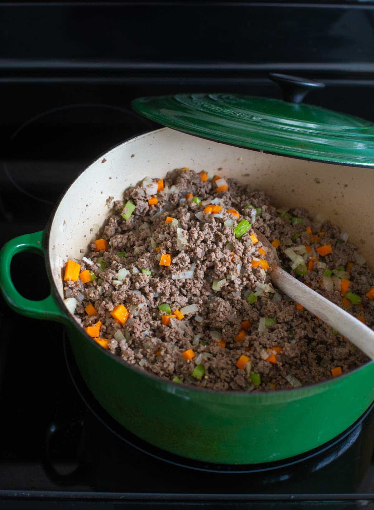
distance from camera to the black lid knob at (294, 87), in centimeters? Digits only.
58
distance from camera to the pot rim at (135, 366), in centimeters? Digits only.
45
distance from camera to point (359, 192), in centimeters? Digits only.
65
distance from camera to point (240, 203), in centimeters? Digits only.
67
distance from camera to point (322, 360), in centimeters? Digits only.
54
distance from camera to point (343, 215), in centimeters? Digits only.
67
